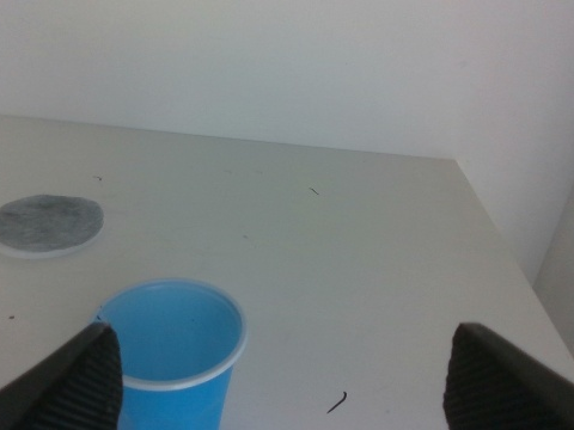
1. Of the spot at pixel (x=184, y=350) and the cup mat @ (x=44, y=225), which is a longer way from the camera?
cup mat @ (x=44, y=225)
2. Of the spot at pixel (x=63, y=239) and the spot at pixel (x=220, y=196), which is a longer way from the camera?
spot at pixel (x=220, y=196)
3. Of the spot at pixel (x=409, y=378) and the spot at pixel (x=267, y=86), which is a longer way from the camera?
spot at pixel (x=267, y=86)
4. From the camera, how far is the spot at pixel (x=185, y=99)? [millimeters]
619
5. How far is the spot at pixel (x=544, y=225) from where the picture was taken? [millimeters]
701
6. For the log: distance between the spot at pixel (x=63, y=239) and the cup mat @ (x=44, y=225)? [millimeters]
27
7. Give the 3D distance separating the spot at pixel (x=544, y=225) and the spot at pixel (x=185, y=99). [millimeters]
469
